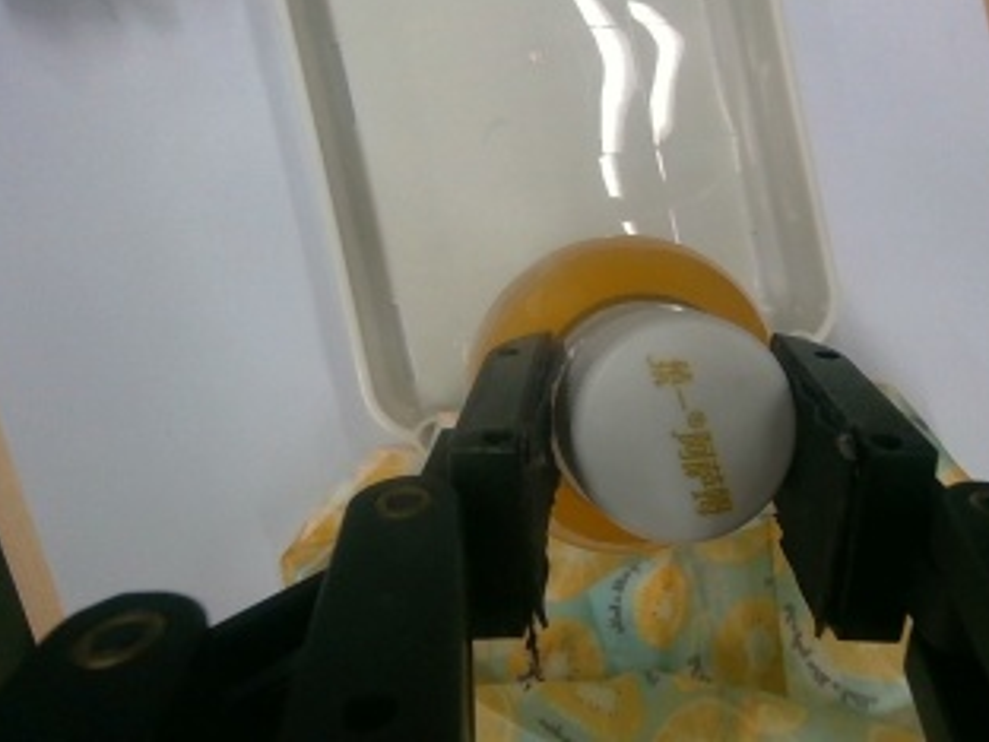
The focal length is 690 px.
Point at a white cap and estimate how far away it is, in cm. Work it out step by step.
Position in the image: (673, 404)
Edge pixels: (556, 423), (794, 423)
Apparent size = 794 - 556 = 238 px
Actual size ≈ 3.2 cm
Depth = focal length · actual size / apparent size = 690 · 3.2 / 238 = 9.3 cm
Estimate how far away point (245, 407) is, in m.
0.294
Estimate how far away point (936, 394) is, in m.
0.357
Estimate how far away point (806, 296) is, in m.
0.318
